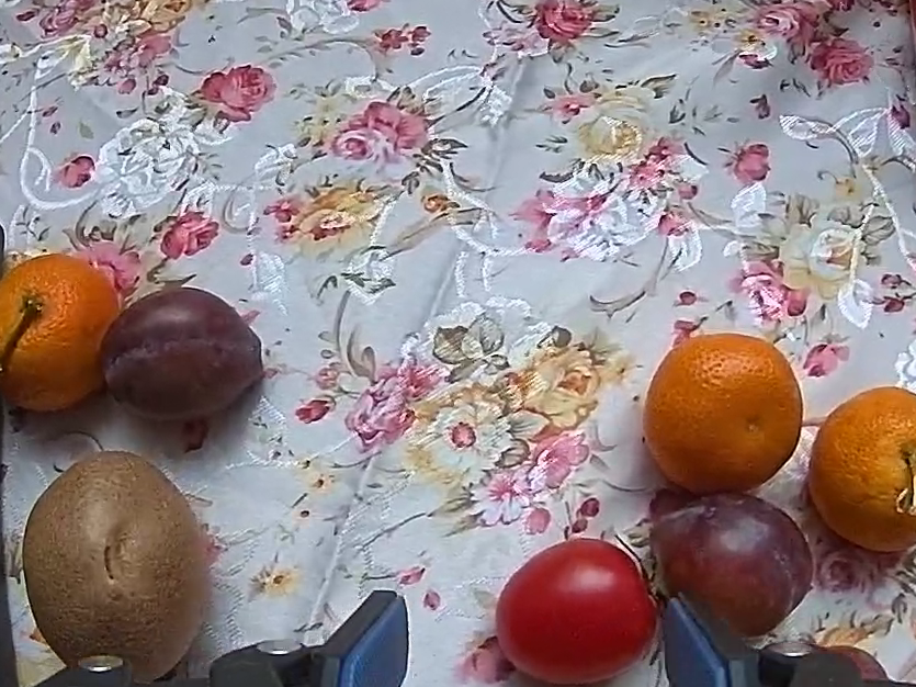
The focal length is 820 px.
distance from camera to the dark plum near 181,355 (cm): 18.0
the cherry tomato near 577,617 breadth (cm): 3.5
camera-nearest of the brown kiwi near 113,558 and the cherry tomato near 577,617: brown kiwi
